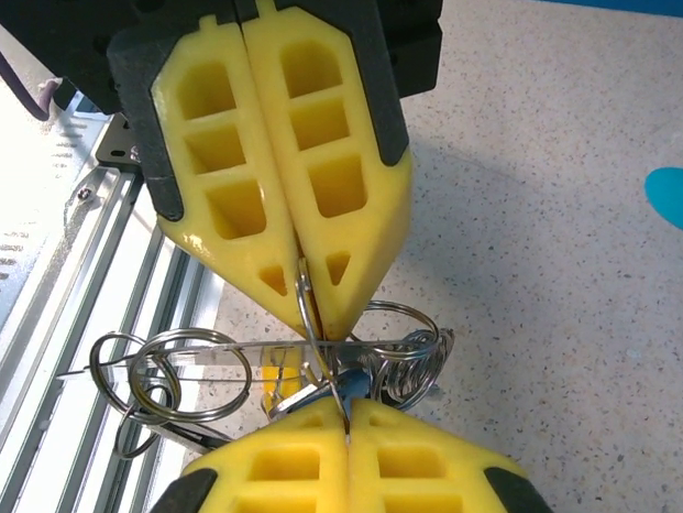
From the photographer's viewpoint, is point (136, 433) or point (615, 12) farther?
point (615, 12)

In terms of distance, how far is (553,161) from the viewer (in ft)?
1.253

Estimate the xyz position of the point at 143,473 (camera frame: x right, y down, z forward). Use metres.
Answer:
(-0.107, 0.118, 0.229)

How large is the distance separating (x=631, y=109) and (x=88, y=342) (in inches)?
20.48

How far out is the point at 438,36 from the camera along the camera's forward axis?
0.125 meters

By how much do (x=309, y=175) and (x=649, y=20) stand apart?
2.139 ft

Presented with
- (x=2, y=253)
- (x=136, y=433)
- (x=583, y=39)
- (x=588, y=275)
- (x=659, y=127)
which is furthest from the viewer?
(x=583, y=39)

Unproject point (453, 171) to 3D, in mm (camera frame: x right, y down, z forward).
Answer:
(95, -72, 365)

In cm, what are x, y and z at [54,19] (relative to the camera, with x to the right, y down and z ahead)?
(-6.2, -5.1, 9.3)

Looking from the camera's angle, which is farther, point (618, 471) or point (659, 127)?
point (659, 127)

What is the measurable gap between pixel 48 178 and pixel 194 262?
0.137 meters

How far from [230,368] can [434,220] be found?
0.609ft

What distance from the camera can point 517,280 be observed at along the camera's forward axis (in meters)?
0.313

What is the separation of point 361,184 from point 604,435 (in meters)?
0.263

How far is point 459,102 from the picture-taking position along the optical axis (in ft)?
1.358

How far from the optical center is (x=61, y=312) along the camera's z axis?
0.271 metres

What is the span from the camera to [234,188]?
8.3cm

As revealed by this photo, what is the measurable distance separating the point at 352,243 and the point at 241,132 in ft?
0.098

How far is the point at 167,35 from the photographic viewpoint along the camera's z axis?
0.085 metres

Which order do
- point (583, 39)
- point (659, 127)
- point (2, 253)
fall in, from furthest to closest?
point (583, 39) > point (659, 127) > point (2, 253)

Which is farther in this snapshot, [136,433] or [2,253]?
[2,253]

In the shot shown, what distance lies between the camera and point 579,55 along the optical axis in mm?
475

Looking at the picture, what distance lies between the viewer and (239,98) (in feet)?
0.270
